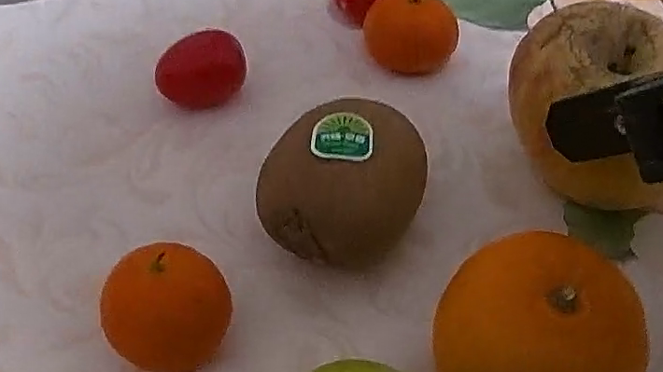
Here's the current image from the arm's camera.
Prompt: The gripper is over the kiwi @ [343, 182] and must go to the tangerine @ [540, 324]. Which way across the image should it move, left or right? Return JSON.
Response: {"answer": "right"}

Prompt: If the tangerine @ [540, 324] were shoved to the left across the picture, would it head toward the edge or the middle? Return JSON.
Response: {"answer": "the middle"}

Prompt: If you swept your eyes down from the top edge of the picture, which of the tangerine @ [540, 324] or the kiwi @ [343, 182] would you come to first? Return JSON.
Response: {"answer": "the kiwi"}

